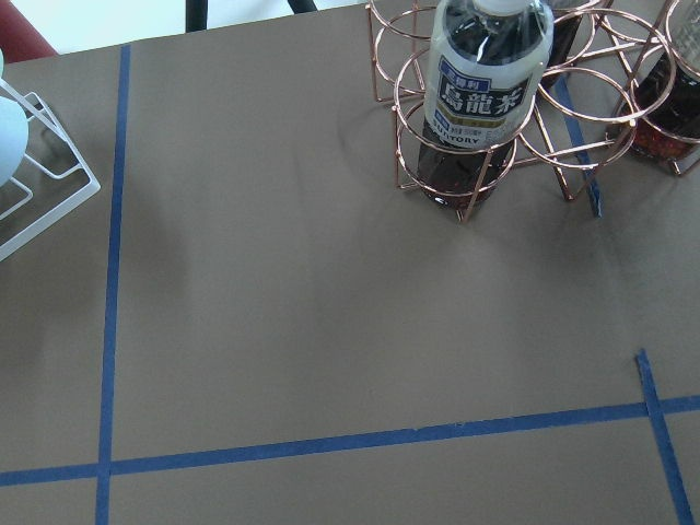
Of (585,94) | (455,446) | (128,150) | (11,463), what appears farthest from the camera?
(128,150)

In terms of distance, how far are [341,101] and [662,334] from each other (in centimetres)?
31.9

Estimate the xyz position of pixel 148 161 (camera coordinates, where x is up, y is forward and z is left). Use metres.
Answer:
(0.094, 0.461, 0.183)

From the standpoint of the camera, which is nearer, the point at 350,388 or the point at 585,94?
the point at 350,388

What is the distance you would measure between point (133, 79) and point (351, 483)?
41.7cm

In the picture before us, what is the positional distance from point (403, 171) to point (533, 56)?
0.623ft

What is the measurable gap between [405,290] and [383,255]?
0.03 meters

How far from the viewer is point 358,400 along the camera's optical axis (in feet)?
1.23

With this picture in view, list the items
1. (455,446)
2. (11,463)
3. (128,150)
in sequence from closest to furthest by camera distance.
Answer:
(455,446)
(11,463)
(128,150)

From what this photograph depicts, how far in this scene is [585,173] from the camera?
41.0 cm

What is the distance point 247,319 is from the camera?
0.40 m

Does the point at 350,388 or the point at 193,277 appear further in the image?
the point at 193,277

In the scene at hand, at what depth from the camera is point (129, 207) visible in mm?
447

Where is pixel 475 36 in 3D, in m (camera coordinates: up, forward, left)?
(0.111, 0.245, -0.060)

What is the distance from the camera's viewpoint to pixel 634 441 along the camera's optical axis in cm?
34.8

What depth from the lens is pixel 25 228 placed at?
440mm

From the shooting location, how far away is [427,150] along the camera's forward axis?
0.36 meters

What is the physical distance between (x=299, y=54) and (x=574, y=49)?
0.814 ft

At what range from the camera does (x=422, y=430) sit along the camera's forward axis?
0.36m

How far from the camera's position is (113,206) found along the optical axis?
1.475 ft

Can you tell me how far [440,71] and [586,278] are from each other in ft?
0.69

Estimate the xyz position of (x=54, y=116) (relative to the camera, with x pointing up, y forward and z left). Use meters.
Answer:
(0.143, 0.487, 0.284)
